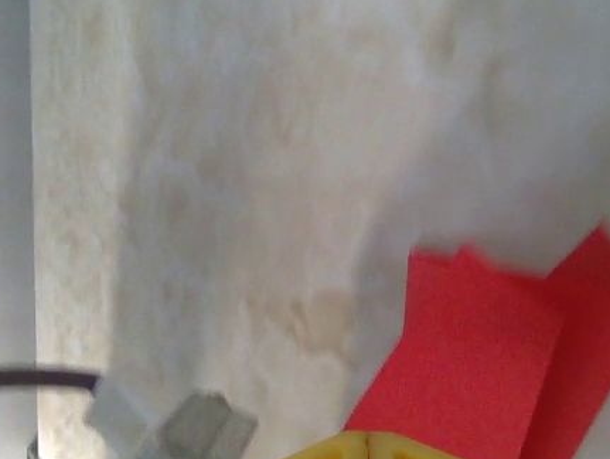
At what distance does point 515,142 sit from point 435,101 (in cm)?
3.2

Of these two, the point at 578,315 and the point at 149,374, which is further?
the point at 149,374

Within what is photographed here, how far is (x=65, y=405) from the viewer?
0.545m

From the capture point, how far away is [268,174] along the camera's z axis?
0.243 m

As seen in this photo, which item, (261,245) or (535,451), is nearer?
(535,451)

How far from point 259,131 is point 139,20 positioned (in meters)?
0.164

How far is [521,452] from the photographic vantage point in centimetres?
13.2

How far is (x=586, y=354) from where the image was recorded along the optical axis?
12.3cm

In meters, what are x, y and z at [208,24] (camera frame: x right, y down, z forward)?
(-0.047, -0.101, 0.284)

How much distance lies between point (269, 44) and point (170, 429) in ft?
0.527

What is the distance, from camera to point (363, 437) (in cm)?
8.6

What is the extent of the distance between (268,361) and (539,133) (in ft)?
0.514

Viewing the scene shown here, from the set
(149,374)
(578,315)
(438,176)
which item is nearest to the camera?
(578,315)

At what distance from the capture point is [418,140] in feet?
0.563

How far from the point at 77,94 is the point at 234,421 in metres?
0.391

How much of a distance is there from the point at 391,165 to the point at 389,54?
0.036 metres

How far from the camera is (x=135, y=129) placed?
37.1 cm

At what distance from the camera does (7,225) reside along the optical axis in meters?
0.669

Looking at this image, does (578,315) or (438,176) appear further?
(438,176)

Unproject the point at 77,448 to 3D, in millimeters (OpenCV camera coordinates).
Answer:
(-205, 198, 517)

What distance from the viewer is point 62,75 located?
1.673 ft

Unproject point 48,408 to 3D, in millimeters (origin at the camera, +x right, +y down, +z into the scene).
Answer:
(-266, 187, 600)

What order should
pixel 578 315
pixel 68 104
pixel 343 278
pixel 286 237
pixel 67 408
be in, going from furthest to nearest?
pixel 67 408 > pixel 68 104 > pixel 286 237 > pixel 343 278 > pixel 578 315
